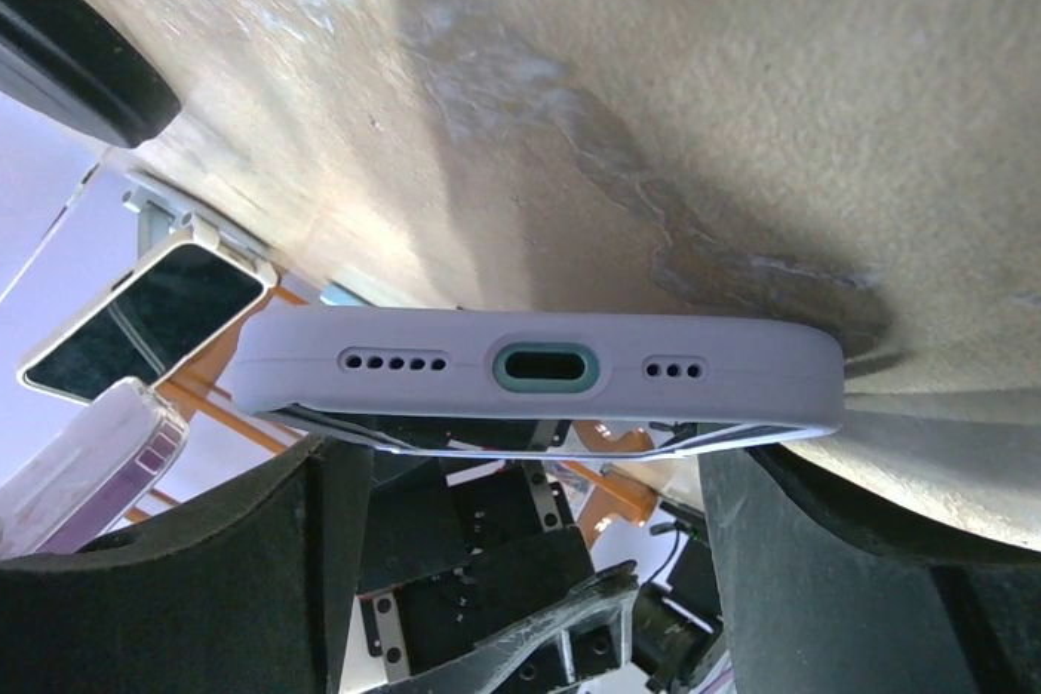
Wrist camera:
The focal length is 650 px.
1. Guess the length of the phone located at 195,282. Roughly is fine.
15 centimeters
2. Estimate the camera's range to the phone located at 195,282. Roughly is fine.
41 centimeters
